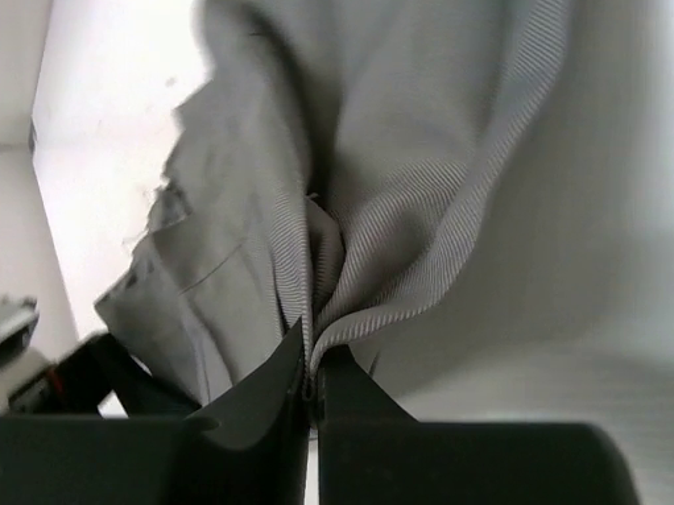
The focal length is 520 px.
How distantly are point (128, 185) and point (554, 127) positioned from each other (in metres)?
0.434

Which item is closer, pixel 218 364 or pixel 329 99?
pixel 329 99

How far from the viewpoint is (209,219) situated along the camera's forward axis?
1.079ft

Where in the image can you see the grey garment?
[445,144]

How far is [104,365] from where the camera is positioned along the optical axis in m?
0.415

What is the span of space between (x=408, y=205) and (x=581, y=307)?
0.064m

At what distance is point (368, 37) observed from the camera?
20.1cm

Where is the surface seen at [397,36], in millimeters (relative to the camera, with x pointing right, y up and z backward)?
(22, 77, -185)

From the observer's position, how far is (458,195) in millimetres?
168

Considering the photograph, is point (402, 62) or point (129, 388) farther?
point (129, 388)

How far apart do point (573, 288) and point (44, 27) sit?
2.319 ft

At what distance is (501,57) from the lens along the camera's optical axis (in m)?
0.160

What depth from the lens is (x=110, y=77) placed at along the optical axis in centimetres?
48.5

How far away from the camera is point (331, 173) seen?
0.221m

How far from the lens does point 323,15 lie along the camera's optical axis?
221mm

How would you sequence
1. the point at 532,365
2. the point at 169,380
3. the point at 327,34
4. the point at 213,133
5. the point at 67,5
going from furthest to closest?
the point at 67,5 > the point at 169,380 > the point at 213,133 > the point at 327,34 > the point at 532,365

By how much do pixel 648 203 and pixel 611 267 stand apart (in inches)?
0.81

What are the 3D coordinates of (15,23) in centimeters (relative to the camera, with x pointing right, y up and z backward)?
(-37.9, 27.0, -61.4)
